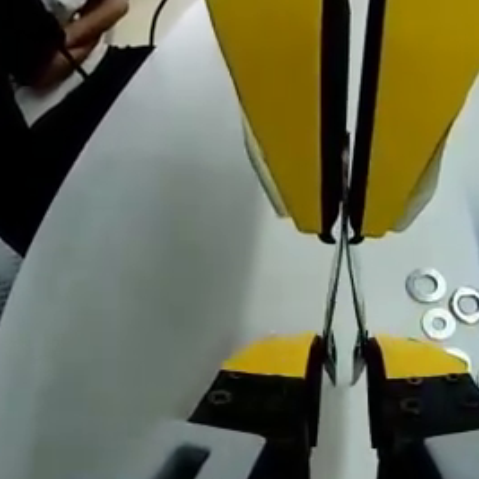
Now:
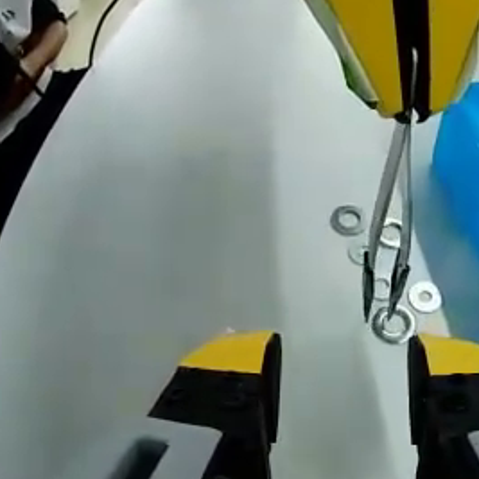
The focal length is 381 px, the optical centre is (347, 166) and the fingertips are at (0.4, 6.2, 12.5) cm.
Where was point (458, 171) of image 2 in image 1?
out of view
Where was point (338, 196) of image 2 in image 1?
[415, 255]
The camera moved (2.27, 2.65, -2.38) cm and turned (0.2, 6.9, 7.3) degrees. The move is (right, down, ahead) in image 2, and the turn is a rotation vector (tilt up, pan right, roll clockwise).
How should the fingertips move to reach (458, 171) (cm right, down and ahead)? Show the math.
Same point in image 1: out of view, so can't triangulate
Depth ≈ 20.0 cm
Right of the camera ≈ 6.0 cm
Down from the camera ≈ 0.3 cm
From the fingertips = (right, down, depth) − fingertips = (6.0, 0.3, 20.0) − (0.4, 6.2, 12.5) = (5.6, -5.9, 7.5) cm
Would closing now pinch that exact spot? no
